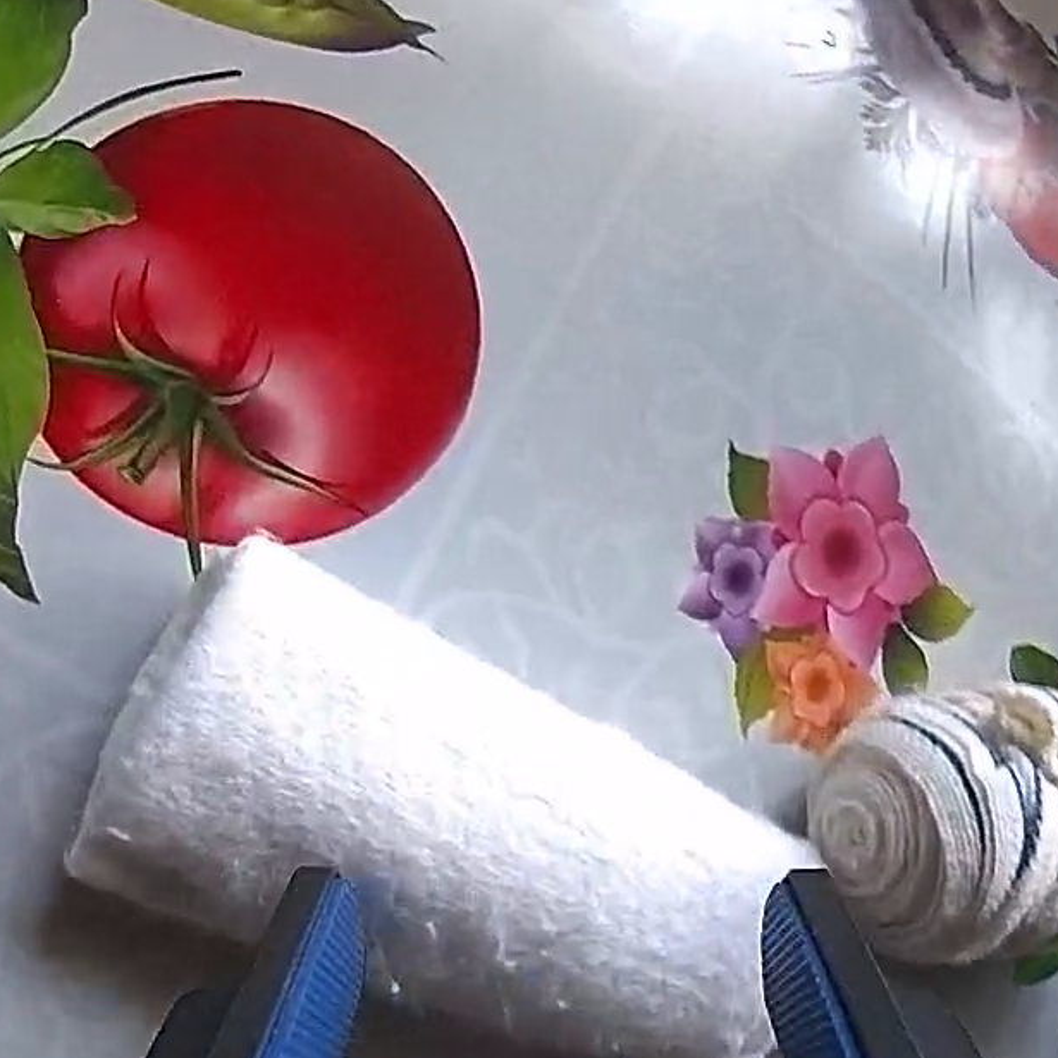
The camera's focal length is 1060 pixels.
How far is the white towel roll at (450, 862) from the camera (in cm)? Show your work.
Physical span ≈ 4.4 cm
Endpoints: (400, 996), (518, 681)
Span in pixels = √((518 − 400)² + (996 − 681)²) = 336 px
Depth = focal length × physical span ÷ span in pixels = 1060 × 4.4 ÷ 336 = 13.9 cm
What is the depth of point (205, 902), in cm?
12.1
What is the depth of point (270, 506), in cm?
14.2
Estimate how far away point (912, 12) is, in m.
0.198
